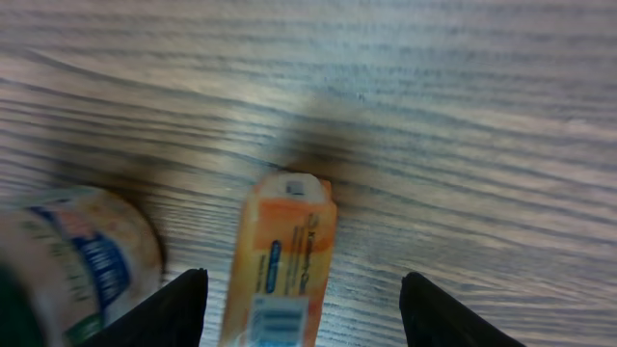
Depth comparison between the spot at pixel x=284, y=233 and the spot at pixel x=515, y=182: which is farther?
The spot at pixel x=515, y=182.

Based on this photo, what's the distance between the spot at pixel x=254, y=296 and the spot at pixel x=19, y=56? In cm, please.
About 14.9cm.

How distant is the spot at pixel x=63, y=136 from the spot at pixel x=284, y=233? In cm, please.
About 12.1cm.

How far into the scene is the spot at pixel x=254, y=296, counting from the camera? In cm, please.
About 8.2cm.

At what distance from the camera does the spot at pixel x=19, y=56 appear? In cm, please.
About 13.5cm.

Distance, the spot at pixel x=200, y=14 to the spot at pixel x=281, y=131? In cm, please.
About 5.8cm.

